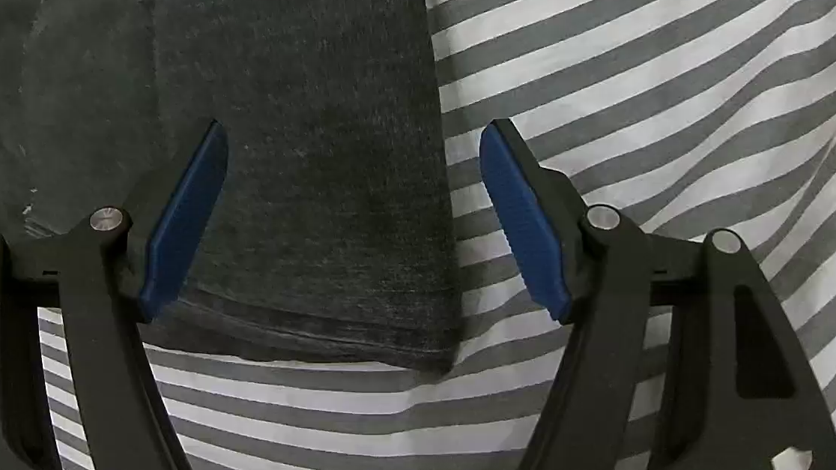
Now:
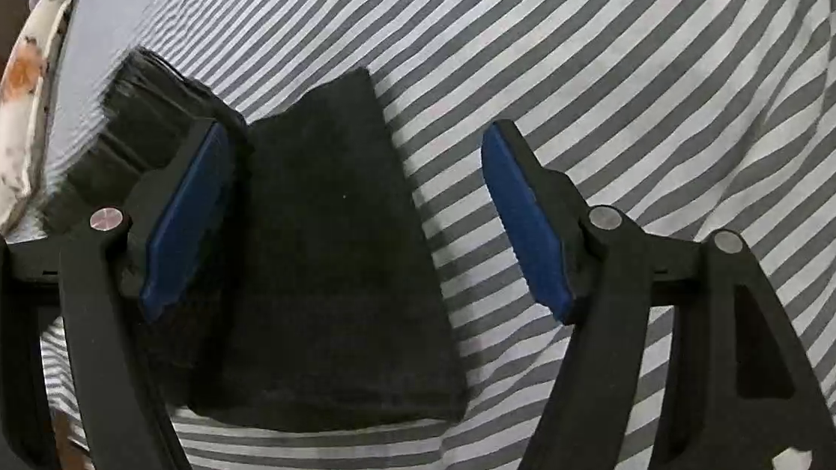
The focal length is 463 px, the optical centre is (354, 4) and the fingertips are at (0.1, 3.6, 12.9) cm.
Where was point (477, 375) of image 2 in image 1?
[477, 300]
